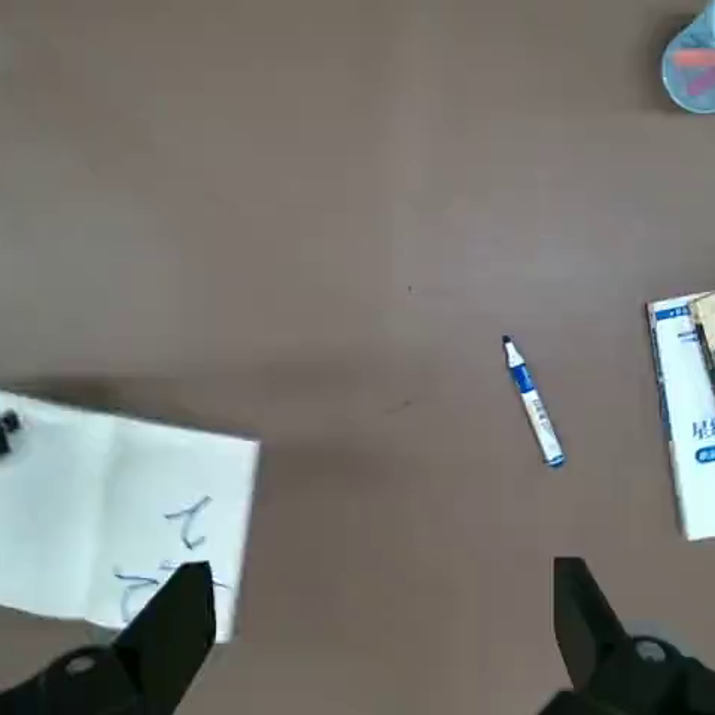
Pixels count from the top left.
[request] Which way must you shift to be aligned with the marker seen at (535,410): left or right?
[reply] right
[request] depth of the marker seen at (535,410)
[reply] Somewhere near 56 centimetres.
